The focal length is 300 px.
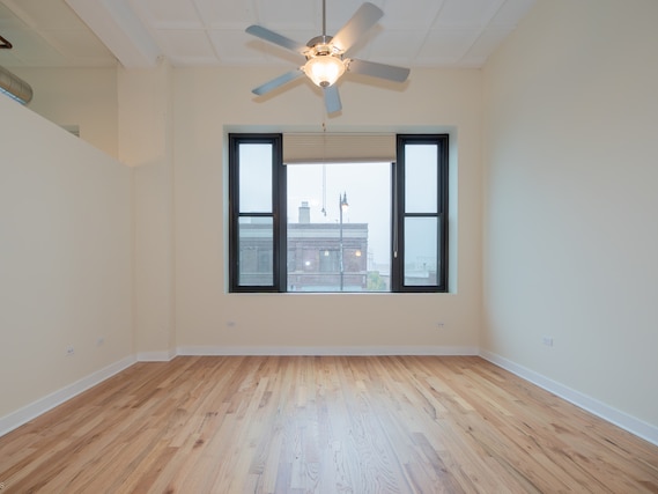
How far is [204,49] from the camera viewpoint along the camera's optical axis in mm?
3417

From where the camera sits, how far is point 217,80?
3.73 metres

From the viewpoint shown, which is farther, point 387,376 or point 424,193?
point 424,193

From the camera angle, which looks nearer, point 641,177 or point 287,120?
point 641,177

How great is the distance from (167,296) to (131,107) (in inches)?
91.6

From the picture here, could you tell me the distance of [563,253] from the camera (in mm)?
2756

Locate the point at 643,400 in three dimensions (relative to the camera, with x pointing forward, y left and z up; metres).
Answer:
(2.15, -2.14, -1.05)

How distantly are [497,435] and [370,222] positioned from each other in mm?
2723

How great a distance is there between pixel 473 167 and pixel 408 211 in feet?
3.16

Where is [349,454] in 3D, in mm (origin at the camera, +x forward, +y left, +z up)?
(1872, -124, -1290)

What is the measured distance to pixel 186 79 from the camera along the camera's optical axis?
3714mm

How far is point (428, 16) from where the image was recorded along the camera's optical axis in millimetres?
3094

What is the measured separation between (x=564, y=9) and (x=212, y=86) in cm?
370

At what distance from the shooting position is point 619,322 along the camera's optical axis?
2309 millimetres

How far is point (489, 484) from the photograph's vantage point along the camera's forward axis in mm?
1660

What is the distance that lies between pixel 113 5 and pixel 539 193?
14.5 ft

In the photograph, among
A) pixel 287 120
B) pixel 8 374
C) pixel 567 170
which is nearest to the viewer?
pixel 8 374

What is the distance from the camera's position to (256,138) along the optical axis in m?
4.06

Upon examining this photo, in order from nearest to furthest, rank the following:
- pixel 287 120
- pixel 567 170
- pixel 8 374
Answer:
pixel 8 374
pixel 567 170
pixel 287 120

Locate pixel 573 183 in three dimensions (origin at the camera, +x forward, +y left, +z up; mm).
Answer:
(2679, -2087, 547)

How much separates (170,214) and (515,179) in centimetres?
404

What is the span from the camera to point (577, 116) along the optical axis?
2.64 m

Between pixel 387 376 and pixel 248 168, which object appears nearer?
pixel 387 376
